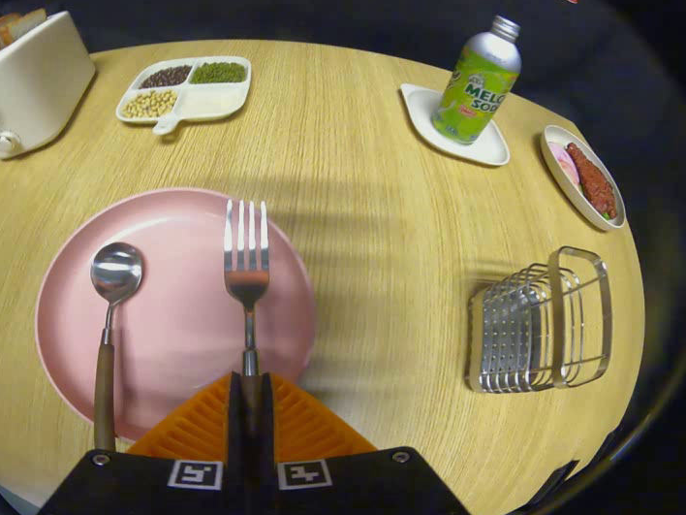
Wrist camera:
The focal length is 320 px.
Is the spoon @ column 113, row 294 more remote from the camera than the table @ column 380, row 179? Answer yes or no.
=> no
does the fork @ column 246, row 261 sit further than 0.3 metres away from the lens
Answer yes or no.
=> no
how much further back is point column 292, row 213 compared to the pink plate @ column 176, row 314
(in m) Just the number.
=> 0.067
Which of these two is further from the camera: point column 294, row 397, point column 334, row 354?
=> point column 334, row 354
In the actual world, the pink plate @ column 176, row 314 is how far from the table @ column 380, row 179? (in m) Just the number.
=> 0.236
